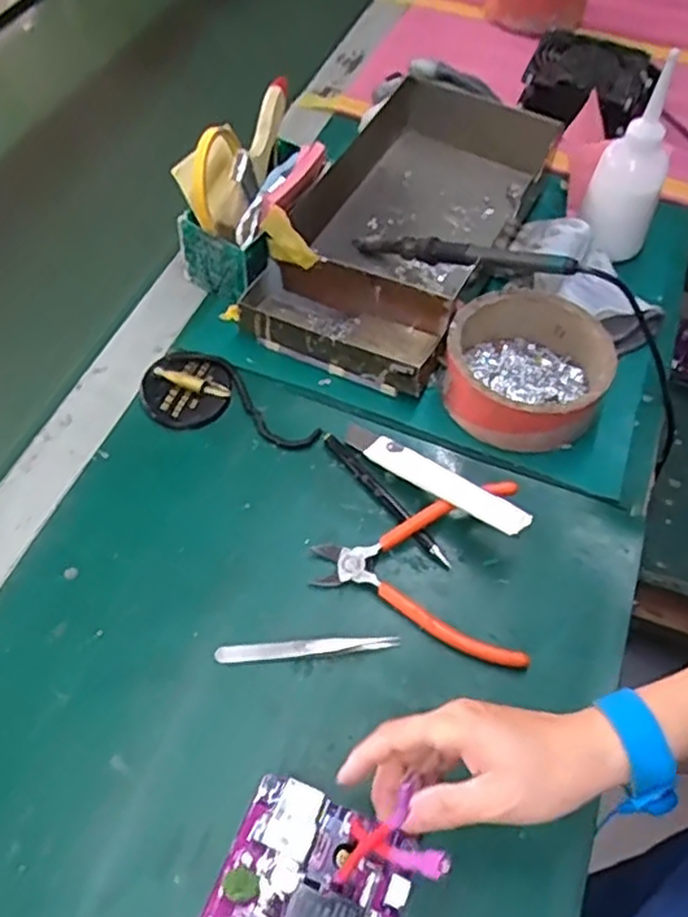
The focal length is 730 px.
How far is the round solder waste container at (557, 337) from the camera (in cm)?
55.9
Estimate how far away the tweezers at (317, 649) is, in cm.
46.2
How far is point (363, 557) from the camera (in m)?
0.471
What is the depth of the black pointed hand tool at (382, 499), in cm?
52.3
